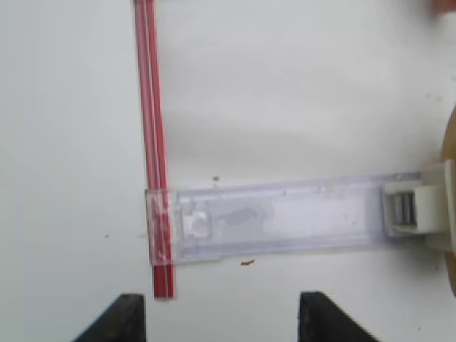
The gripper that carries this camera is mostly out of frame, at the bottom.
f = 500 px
In the direction the gripper is pointing, how far off is the red strip?
13 cm

sideways offset the red strip vs gripper
left: 3 cm

